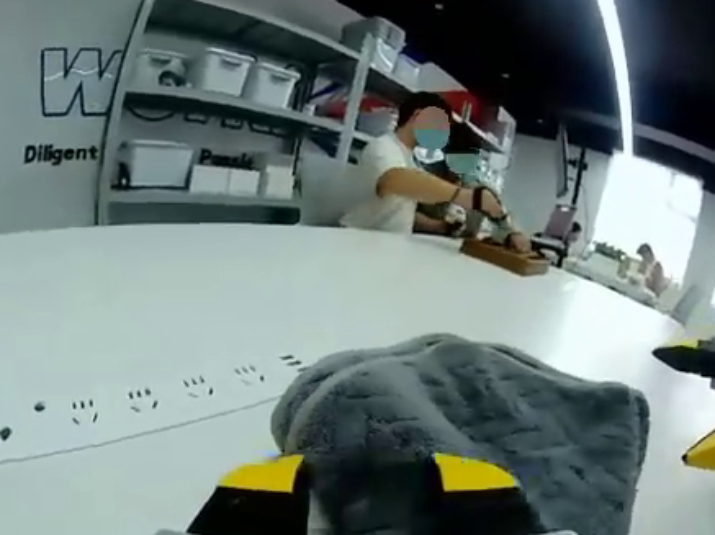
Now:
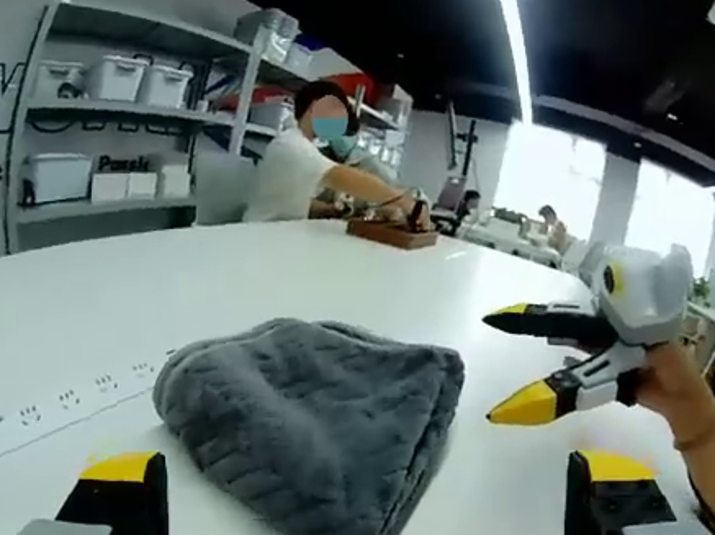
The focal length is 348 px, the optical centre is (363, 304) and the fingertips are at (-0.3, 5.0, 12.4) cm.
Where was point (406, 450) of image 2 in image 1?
[625, 519]
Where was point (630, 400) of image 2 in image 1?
out of view
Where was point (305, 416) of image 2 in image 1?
[503, 468]
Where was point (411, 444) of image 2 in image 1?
[627, 510]
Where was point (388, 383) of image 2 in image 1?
[582, 429]
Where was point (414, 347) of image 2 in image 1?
[603, 385]
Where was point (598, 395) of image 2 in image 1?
out of view
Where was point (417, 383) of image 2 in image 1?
[624, 431]
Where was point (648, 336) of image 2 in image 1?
out of view
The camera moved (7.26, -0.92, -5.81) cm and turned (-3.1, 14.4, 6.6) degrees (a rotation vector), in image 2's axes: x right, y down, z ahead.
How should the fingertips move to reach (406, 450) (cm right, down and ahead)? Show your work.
Same point in image 1: (625, 519)
Lens distortion: too large to triangulate
Estimated depth ≈ 18.7 cm
Right of the camera ≈ 2.5 cm
Down from the camera ≈ 8.5 cm
Offset = (right, down, depth) - fingertips = (2.5, 8.5, 18.7) - (-0.3, 5.0, 12.4) = (2.8, 3.5, 6.3) cm
Between the fingers? no
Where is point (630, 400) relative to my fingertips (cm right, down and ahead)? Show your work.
Same point in image 1: out of view, so can't triangulate
Estimated depth ≈ 21.5 cm
Right of the camera ≈ 22.0 cm
Down from the camera ≈ 7.9 cm
Offset = (right, down, depth) - fingertips = (22.0, 7.9, 21.5) - (-0.3, 5.0, 12.4) = (22.3, 2.9, 9.1) cm
Between the fingers? no
